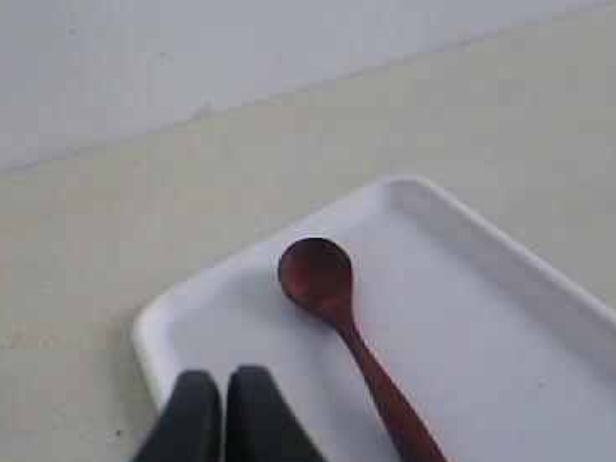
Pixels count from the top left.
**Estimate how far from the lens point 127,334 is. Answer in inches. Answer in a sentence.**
The camera is 19.3 inches from point 127,334.

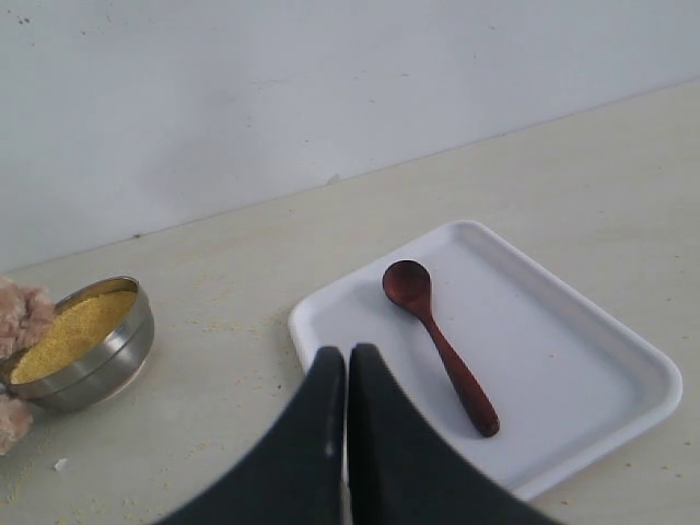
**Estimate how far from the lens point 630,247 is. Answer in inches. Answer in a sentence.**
The camera is 16.3 inches from point 630,247.

